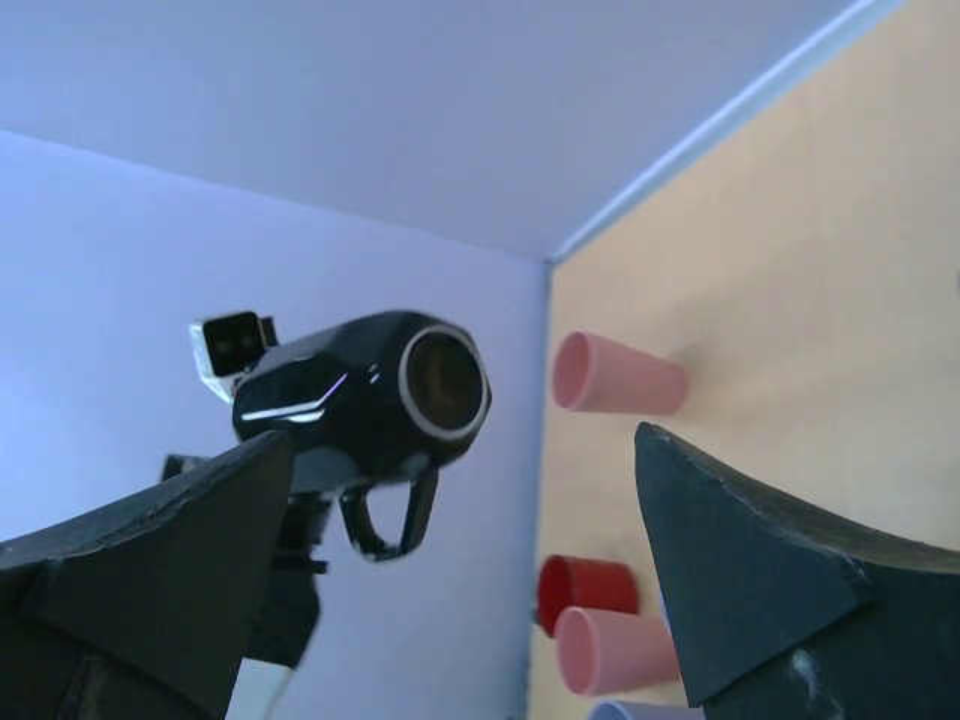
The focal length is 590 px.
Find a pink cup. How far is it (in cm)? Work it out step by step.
Position in the image: (602, 375)
Edge pixels: (554, 369), (689, 381)
Span in pixels = sqrt((689 - 554)**2 + (381 - 369)**2) = 136 px
Physical span ~ 14.3 cm
Distance = focal length * physical span / span in pixels = 590 * 14.3 / 136 = 62.0 cm
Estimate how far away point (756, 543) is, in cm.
7.8
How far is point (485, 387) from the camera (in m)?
0.26
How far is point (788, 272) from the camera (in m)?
0.54
